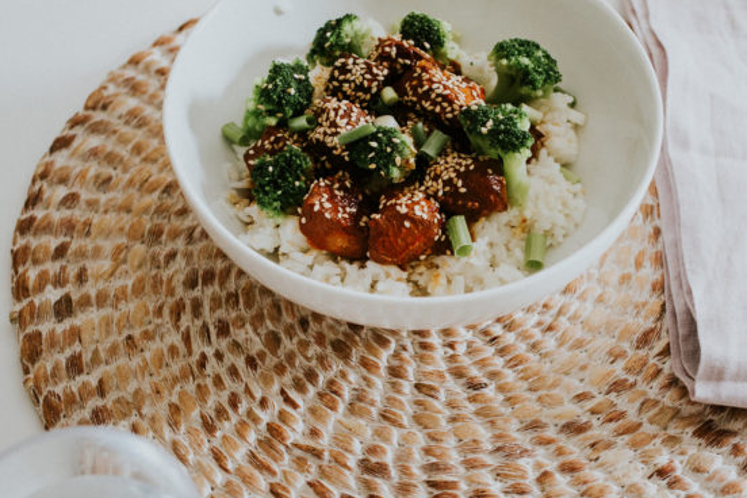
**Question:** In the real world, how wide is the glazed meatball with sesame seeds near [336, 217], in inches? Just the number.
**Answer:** 1.1

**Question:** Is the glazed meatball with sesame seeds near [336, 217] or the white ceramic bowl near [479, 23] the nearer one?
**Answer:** glazed meatball with sesame seeds

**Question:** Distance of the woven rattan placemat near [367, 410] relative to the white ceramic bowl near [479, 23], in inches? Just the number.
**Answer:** 8.4

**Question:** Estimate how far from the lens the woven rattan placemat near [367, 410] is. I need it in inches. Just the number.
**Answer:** 24.7

